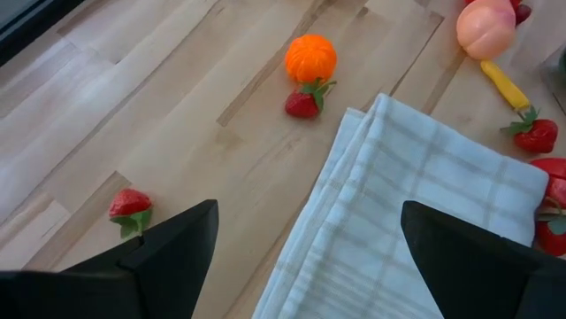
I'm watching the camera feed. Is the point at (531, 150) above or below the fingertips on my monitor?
Above.
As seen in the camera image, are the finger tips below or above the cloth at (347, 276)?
Above.
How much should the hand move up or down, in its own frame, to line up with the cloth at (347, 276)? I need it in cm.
Down by 10.5 centimeters.
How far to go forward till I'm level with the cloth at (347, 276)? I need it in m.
0.084 meters.
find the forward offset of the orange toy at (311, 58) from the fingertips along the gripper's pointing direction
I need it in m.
0.199 meters.
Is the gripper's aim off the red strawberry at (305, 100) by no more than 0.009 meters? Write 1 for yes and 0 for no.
0
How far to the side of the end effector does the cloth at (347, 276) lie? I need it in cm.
Right by 3.8 centimeters.
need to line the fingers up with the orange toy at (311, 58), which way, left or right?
Right.
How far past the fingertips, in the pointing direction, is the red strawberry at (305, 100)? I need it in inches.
7.2 inches.
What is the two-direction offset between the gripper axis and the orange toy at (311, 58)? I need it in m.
Right by 0.015 meters, then up by 0.056 meters.
